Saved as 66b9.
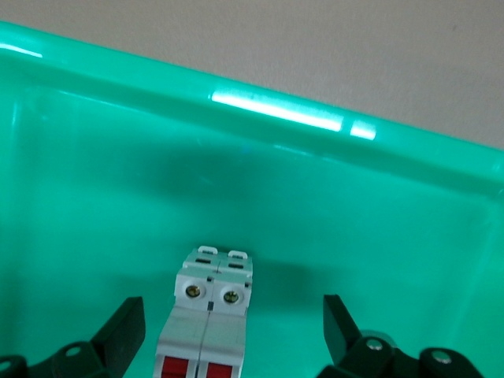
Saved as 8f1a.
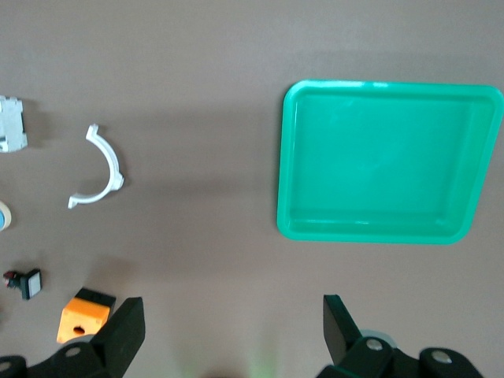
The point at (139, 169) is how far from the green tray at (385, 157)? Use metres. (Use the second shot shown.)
0.414 m.
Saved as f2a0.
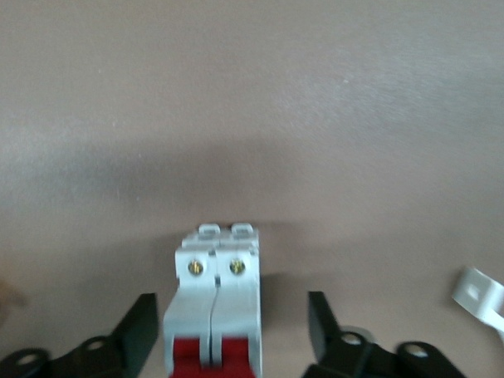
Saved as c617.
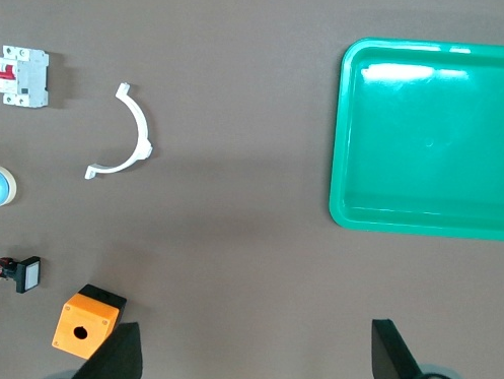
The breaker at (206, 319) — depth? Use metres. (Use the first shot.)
0.137 m.
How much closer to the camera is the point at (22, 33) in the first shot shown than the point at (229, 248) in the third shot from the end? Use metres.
0.433 m.
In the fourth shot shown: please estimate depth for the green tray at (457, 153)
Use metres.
0.538 m.
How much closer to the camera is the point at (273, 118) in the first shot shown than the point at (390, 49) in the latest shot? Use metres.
0.357 m.
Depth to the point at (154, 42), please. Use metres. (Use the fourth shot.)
0.558 m.
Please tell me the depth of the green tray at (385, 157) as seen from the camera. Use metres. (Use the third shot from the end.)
0.503 m.
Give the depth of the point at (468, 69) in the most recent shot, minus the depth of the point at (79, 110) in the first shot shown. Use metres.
0.343 m.
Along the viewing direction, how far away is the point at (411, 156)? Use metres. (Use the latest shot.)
0.547 m.
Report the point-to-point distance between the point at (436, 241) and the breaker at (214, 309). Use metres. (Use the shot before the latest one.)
0.127 m.
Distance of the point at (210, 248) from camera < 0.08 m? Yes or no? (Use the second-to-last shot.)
No.
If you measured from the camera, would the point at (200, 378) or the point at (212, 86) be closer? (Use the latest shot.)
The point at (212, 86).
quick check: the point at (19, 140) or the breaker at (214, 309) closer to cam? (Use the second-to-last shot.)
The breaker at (214, 309).
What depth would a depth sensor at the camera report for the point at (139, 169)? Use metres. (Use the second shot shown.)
0.518 m.
